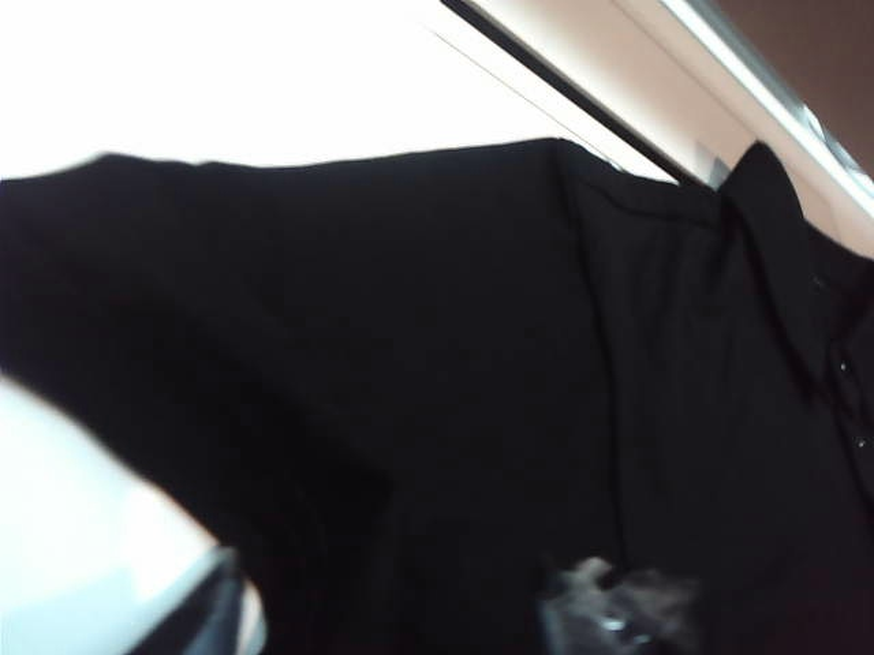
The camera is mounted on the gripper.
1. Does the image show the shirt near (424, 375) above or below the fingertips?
above
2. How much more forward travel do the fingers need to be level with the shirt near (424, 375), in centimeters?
6.6
